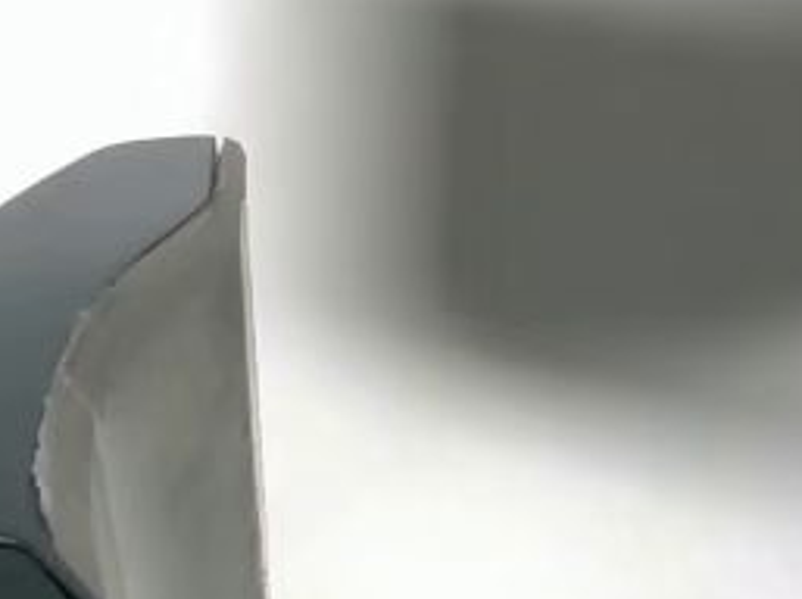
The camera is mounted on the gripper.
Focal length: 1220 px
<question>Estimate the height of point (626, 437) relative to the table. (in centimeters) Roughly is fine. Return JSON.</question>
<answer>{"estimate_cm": 0}</answer>
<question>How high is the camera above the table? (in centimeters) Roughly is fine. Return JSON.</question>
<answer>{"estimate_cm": 21}</answer>
